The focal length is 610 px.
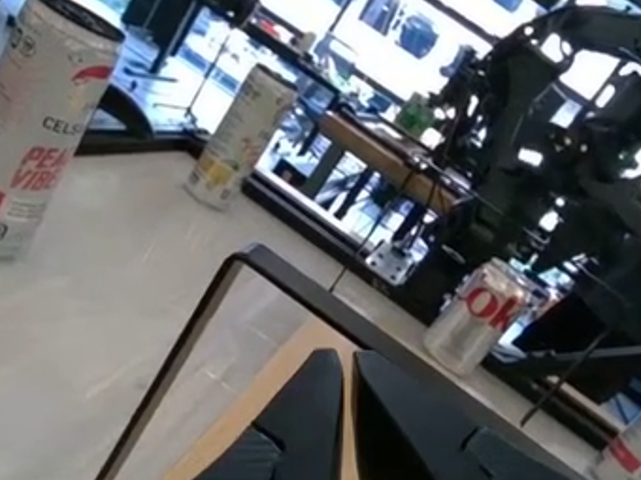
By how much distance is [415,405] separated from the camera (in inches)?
3.18

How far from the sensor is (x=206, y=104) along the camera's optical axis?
314.4 centimetres

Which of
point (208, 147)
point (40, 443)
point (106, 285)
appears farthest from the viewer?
point (208, 147)

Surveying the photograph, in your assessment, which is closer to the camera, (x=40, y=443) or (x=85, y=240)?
(x=40, y=443)

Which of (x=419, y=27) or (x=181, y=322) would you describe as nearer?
(x=181, y=322)

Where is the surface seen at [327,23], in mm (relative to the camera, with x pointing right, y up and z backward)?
(29, 1109, -3194)

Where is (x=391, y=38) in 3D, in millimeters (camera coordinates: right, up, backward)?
(353, 1018, -3166)

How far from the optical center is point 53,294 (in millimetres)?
402

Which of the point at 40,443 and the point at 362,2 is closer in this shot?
the point at 40,443

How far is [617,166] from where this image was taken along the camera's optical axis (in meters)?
0.61

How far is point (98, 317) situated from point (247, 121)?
0.31 meters

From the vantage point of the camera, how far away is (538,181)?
668mm

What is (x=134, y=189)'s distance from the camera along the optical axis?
0.63m

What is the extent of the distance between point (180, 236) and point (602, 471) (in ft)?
1.74

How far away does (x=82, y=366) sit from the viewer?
362 mm

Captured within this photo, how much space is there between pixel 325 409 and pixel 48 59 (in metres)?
0.32

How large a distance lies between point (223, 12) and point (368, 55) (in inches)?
29.97

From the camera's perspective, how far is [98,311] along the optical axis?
16.39 inches

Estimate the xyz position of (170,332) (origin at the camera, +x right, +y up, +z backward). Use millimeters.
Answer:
(-112, -69, -449)

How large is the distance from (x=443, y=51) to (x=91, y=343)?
9.919 feet

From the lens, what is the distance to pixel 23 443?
290mm

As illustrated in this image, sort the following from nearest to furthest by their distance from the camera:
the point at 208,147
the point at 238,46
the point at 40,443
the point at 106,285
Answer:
the point at 40,443 → the point at 106,285 → the point at 208,147 → the point at 238,46

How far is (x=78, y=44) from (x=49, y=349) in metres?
0.18
